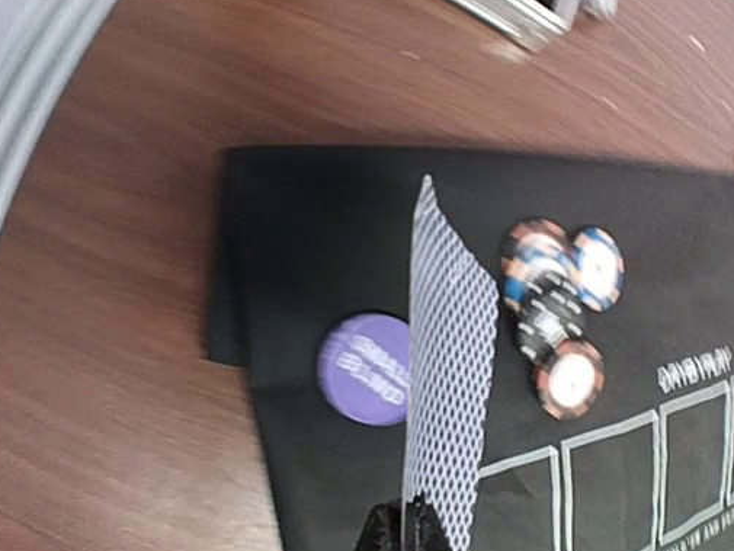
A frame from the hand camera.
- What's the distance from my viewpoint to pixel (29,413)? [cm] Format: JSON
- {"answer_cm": 17.1}
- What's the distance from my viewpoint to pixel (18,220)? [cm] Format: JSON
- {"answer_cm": 17.5}
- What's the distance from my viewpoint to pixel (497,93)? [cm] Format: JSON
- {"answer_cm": 23.8}
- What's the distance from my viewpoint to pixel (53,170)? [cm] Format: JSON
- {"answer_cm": 18.1}
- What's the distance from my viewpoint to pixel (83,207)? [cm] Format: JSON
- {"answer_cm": 18.4}
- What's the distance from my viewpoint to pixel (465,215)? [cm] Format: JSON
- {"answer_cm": 21.5}
